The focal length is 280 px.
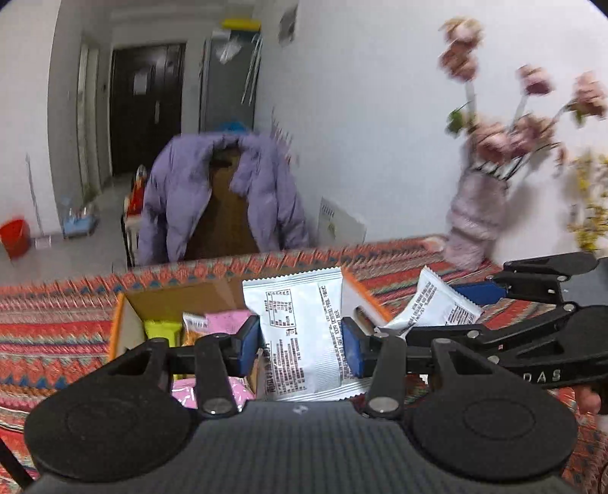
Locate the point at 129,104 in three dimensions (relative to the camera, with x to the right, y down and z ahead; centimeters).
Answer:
(-259.4, -223.1, 326.8)

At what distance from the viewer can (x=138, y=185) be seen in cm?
128.2

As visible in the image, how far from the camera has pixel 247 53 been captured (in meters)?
2.238

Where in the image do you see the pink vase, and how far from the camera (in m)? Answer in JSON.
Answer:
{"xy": [475, 224], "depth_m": 0.546}

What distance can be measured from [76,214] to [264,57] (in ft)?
7.630

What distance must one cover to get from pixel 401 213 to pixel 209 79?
2324 millimetres

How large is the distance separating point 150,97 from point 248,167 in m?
3.708

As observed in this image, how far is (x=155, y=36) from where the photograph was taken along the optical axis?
2.873m

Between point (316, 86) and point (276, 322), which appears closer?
point (276, 322)

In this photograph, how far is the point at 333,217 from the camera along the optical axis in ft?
4.702

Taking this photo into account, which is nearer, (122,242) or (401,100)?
(401,100)

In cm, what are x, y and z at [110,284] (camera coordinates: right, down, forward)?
(-34.8, 5.8, 42.9)

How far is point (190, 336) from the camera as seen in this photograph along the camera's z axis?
0.331m

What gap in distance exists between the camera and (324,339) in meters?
0.138

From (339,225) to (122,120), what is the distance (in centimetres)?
397.1

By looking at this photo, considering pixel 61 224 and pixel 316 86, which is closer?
pixel 316 86

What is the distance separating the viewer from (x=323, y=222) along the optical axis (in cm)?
153.2

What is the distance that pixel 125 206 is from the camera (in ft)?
4.342
